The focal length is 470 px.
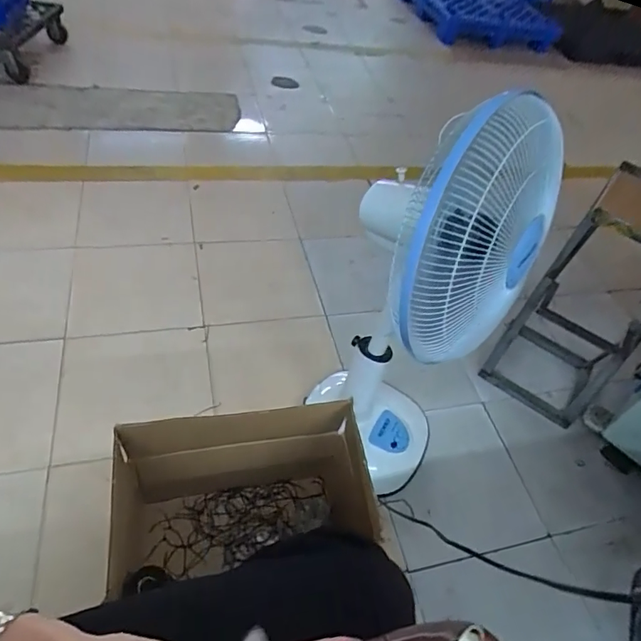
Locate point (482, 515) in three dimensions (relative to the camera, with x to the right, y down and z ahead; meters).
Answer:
(0.423, 0.508, 1.237)

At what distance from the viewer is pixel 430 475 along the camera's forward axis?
1289 millimetres

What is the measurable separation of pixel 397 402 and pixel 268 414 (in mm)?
550

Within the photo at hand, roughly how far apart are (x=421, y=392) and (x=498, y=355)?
0.965 ft

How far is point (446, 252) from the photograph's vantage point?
1.983 ft

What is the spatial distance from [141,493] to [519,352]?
3.922ft

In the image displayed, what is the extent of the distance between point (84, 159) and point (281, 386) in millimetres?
1589

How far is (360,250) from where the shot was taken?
5.676ft

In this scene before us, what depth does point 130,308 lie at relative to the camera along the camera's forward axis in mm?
1585

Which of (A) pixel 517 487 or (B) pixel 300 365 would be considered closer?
(A) pixel 517 487

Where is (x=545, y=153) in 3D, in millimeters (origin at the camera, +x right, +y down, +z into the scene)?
(309, -229, 650)

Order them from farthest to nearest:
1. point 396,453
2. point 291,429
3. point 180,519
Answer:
point 396,453 > point 180,519 > point 291,429

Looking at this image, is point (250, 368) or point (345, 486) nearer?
point (345, 486)

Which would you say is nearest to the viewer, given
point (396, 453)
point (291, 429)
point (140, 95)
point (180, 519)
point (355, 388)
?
point (291, 429)

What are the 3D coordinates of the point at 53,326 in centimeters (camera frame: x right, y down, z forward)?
(-82.4, 1.8, 146.3)

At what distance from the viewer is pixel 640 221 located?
1.242m

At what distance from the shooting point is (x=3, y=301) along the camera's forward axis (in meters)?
1.485

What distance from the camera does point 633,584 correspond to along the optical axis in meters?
1.139

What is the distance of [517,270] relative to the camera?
730mm

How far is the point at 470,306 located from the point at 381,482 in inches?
27.59

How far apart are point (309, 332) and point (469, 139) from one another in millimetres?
1024

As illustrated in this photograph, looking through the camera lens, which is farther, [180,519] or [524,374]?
[524,374]

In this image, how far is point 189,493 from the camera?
1131 millimetres
